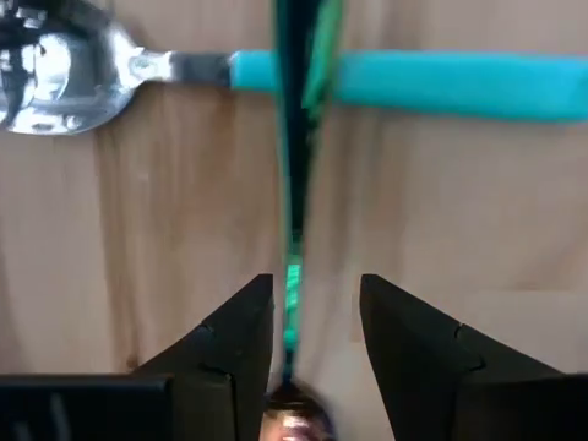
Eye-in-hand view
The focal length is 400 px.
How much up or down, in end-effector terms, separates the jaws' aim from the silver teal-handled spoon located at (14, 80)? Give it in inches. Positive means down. -2.2
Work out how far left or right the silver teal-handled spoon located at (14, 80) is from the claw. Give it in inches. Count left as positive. 3.4
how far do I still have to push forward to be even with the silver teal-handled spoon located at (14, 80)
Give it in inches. 0.8
